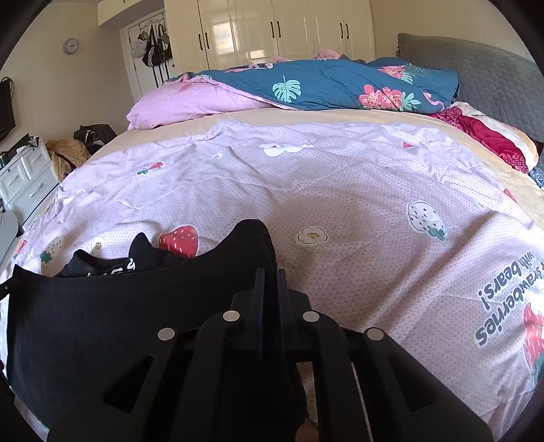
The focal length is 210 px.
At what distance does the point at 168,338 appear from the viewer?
2.39 inches

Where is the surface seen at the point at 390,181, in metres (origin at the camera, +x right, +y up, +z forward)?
(0.174, 0.061, 0.262)

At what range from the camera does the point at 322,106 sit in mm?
678

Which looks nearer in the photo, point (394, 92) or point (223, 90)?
point (394, 92)

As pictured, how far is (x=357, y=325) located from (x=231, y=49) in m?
2.62

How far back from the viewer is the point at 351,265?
17.6 centimetres

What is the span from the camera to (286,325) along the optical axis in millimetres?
73

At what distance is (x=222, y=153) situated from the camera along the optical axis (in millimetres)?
392

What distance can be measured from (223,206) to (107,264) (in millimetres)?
176

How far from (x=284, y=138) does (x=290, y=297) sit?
0.36 metres

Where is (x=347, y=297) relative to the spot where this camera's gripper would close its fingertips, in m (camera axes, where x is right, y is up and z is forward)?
(0.062, -0.024, 0.025)

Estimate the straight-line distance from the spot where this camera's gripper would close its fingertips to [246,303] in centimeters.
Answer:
4.5

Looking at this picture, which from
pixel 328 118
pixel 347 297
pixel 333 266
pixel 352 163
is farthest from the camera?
pixel 328 118

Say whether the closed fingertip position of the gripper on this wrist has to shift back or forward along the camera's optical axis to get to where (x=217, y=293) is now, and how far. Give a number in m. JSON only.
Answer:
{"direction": "forward", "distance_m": 0.020}

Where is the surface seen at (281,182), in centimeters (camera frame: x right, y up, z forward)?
(1.5, 5.8, 29.2)

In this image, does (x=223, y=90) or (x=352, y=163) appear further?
(x=223, y=90)

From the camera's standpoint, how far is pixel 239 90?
0.76 m

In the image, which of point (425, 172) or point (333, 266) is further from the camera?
point (425, 172)

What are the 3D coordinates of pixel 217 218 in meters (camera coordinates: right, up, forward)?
(-0.066, 0.006, 0.251)

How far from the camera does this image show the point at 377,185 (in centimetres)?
25.8

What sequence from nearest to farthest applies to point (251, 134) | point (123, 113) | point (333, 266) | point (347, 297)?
point (347, 297) → point (333, 266) → point (251, 134) → point (123, 113)

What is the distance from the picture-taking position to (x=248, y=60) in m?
1.83

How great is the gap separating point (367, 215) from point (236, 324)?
20.0 centimetres

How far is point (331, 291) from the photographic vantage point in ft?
0.53

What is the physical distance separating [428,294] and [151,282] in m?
0.25

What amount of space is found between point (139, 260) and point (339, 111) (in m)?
0.75

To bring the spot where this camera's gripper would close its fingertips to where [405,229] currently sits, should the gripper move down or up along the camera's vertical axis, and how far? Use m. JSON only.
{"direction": "up", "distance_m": 0.030}
